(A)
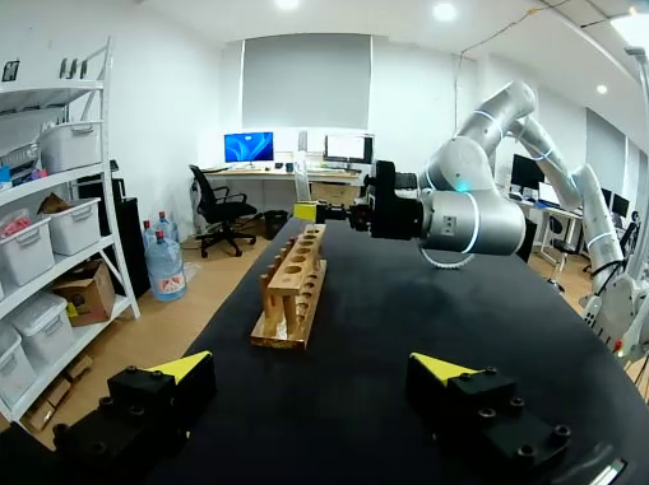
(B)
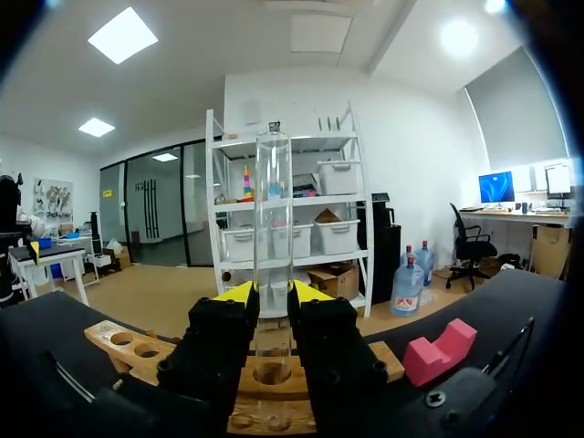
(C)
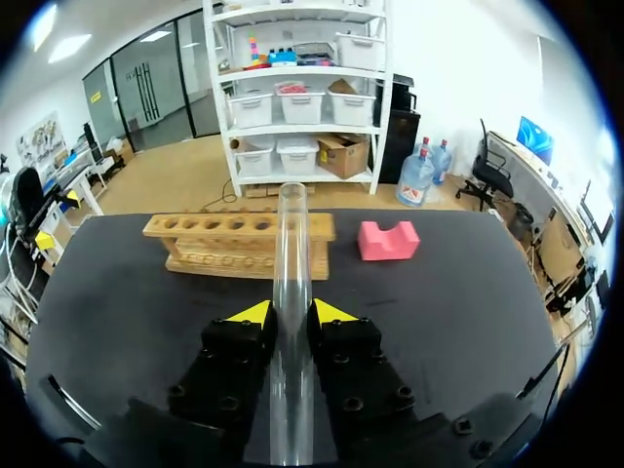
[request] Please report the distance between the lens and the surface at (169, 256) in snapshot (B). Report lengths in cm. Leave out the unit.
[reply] 316.1
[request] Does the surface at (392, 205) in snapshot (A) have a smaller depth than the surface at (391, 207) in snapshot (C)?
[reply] yes
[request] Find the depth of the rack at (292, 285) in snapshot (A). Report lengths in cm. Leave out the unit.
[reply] 28.1
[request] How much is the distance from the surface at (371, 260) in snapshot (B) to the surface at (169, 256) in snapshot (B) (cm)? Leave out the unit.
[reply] 337.6
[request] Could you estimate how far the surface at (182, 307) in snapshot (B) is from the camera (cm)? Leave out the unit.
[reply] 165.3
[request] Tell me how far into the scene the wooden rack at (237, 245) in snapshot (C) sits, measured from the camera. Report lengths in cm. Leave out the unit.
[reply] 28.0
